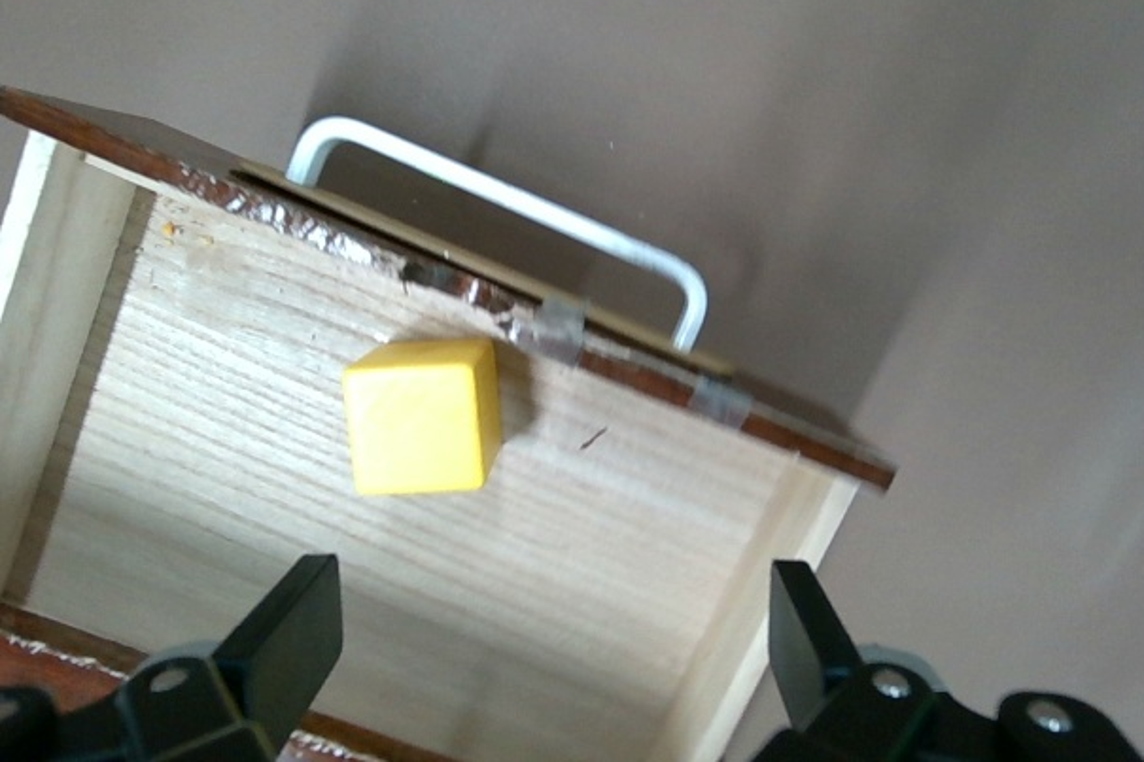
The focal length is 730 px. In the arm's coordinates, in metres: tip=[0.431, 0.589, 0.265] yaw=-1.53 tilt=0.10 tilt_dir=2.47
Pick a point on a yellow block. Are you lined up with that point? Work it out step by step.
Yellow block: at (422, 401)
Where the gripper would land: (606, 378)
Error right in the image: about -0.064 m
Error up in the image: about 0.007 m (measured in the arm's xy plane; from this camera angle, the point appears below the landing spot)
Image right, in the arm's axes = (cos(yaw), sin(yaw)) = (cos(-1.53), sin(-1.53)) = (0.041, -0.999)
Image up, in the arm's axes = (-sin(yaw), cos(yaw)) = (0.999, 0.041)
Move = error right * image right + error up * image up = -0.064 * (0.041, -0.999) + 0.007 * (0.999, 0.041) = (0.004, 0.064) m
New position = tip + move = (0.431, 0.589) + (0.004, 0.064) = (0.435, 0.653) m
Length of the move = sqrt(0.004^2 + 0.064^2) = 0.064 m
Lined up (within 0.02 m)? 0.064 >= 0.02, so no
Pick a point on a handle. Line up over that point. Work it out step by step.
Handle: at (326, 133)
Where the gripper would land: (606, 378)
Error right in the image: about -0.101 m
Error up in the image: about 0.104 m
Image right, in the arm's axes = (cos(yaw), sin(yaw)) = (cos(-1.53), sin(-1.53)) = (0.041, -0.999)
Image up, in the arm's axes = (-sin(yaw), cos(yaw)) = (0.999, 0.041)
Move = error right * image right + error up * image up = -0.101 * (0.041, -0.999) + 0.104 * (0.999, 0.041) = (0.100, 0.105) m
New position = tip + move = (0.431, 0.589) + (0.100, 0.105) = (0.531, 0.694) m
Length of the move = sqrt(0.100^2 + 0.105^2) = 0.145 m
Lined up before the move (within 0.02 m)? 0.145 >= 0.02, so no
